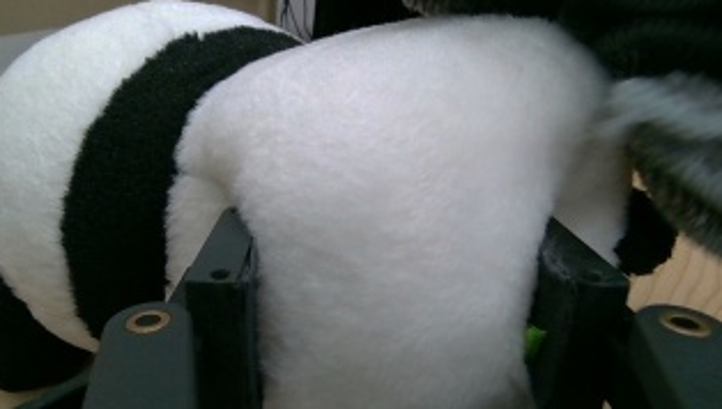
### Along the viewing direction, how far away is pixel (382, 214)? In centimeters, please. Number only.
7.5

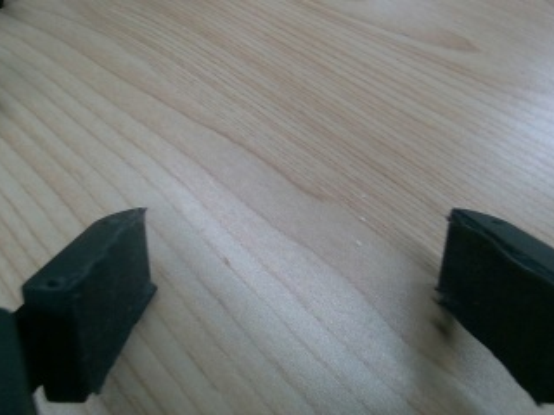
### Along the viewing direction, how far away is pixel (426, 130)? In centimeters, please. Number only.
12.9

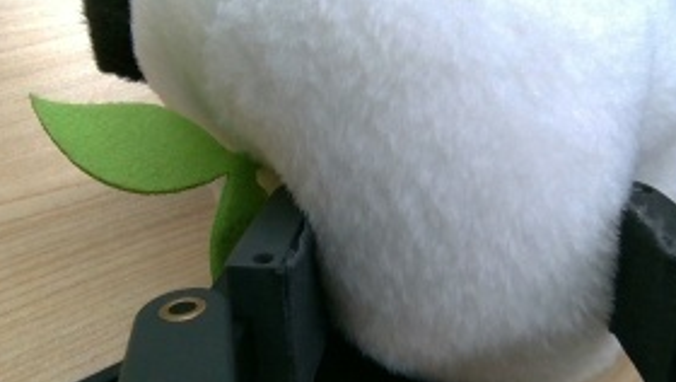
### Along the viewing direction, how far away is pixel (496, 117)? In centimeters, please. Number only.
7.3

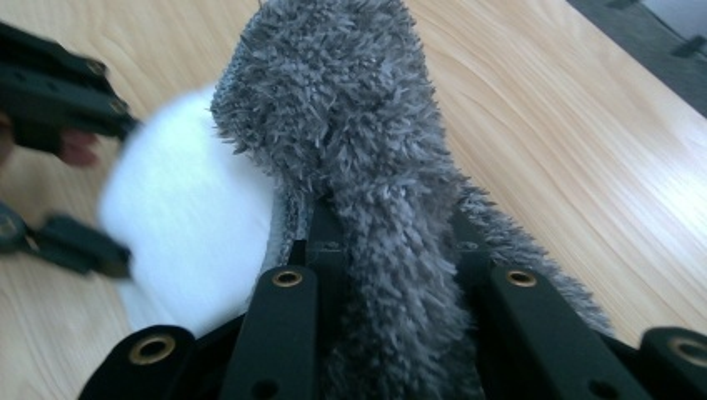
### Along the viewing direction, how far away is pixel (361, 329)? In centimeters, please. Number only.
7.5

